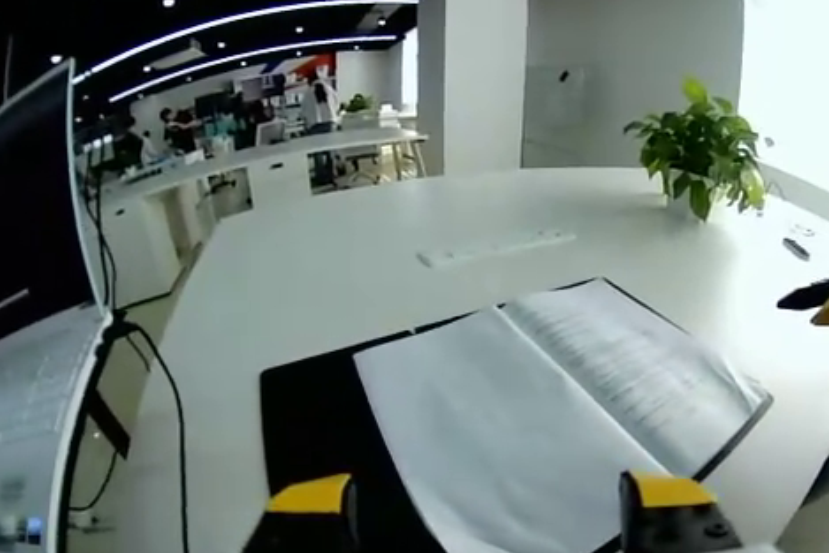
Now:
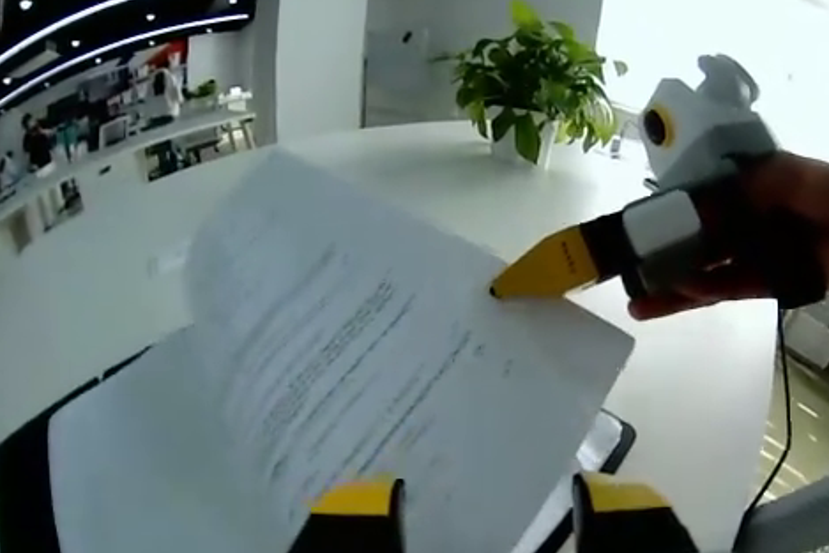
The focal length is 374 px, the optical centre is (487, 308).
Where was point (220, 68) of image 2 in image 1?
[367, 83]
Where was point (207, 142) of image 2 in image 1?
[367, 154]
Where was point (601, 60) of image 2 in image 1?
[754, 135]
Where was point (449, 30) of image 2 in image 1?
[597, 70]
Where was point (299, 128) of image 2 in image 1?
[463, 153]
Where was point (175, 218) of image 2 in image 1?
[420, 226]
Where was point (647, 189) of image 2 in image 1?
[785, 248]
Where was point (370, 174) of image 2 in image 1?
[580, 215]
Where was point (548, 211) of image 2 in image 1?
[718, 262]
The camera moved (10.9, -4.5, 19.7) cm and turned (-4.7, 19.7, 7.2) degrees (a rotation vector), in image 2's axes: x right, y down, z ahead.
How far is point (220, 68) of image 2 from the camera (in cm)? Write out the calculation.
In image 1: (367, 83)
Lens distortion: too large to triangulate
Depth: about 407.1 cm
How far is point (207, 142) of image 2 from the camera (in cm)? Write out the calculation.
In image 1: (367, 154)
Lens distortion: too large to triangulate
Depth: about 284.9 cm
